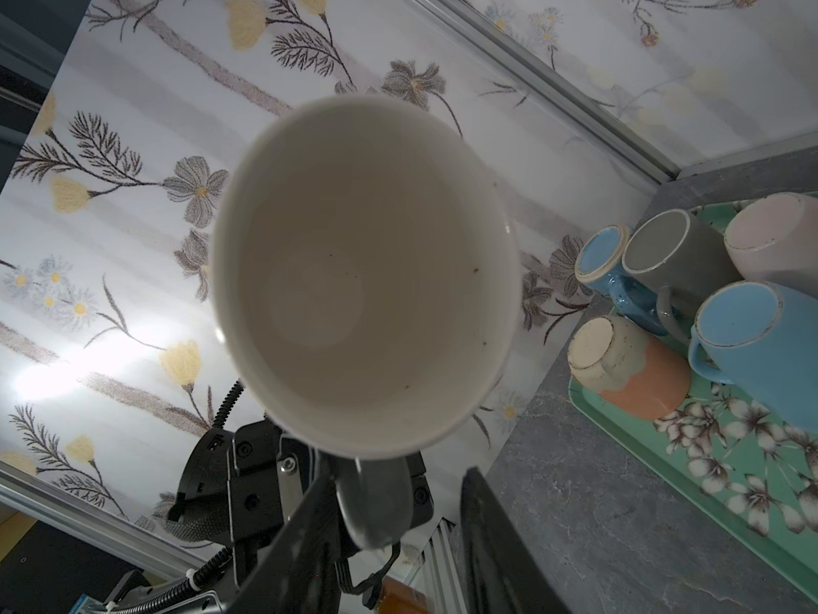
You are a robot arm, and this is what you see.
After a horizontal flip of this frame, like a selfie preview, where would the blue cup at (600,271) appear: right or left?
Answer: left
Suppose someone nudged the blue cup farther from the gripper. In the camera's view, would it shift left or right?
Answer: right
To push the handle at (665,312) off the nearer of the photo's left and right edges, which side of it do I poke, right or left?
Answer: left
